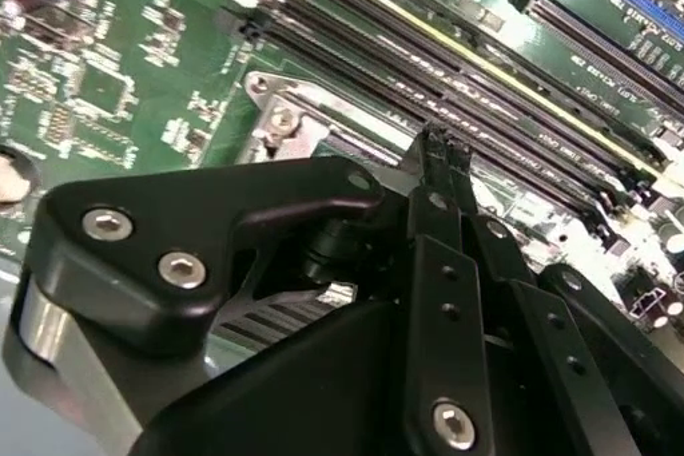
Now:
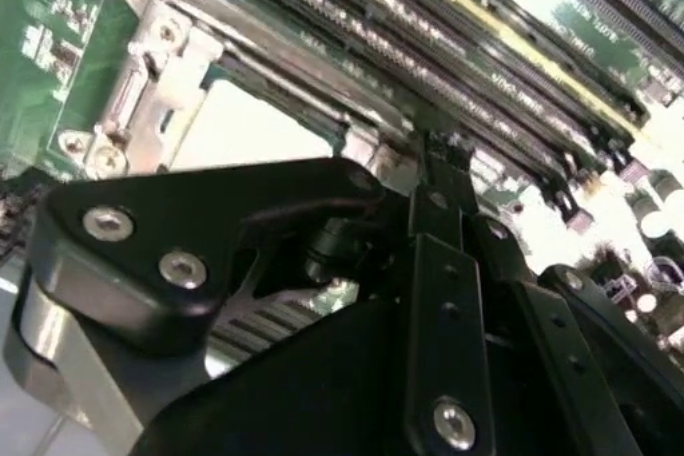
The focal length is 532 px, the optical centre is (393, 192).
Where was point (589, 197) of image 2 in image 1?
[625, 226]
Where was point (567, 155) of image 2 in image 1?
[602, 193]
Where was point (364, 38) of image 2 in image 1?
[436, 112]
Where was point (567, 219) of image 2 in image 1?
[608, 246]
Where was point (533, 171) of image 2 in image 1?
[575, 207]
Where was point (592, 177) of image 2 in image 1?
[625, 210]
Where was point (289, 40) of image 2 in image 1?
[379, 119]
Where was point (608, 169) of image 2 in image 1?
[637, 202]
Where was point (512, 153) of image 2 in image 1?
[557, 194]
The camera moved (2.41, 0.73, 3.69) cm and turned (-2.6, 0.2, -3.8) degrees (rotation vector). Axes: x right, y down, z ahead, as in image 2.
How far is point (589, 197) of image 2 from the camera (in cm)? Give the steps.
In image 1: (625, 226)
Lens distortion: small
With the camera's turn undone = (625, 226) rotated by (2.6, -0.2, 3.8) degrees = (620, 217)
Parallax in x = 620 − 589 = 31 px
Pixels from centre = 620 − 393 = 227 px
Depth = (focal length × move right − pixels from centre × move ahead) ÷ parallax = (532 × 2.41 − 227 × 3.69) ÷ 31 = (1282.12 − 837.63) ÷ 31 = 444.49 ÷ 31 = 14.3 cm
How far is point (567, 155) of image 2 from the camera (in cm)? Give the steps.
In image 1: (602, 193)
Lens distortion: small
With the camera's turn undone = (602, 193) rotated by (2.6, -0.2, 3.8) degrees = (600, 183)
Parallax in x = 600 − 567 = 33 px
Pixels from centre = 600 − 393 = 207 px
Depth = (focal length × move right − pixels from centre × move ahead) ÷ parallax = (532 × 2.41 − 207 × 3.69) ÷ 33 = (1282.12 − 763.83) ÷ 33 = 518.29 ÷ 33 = 15.7 cm
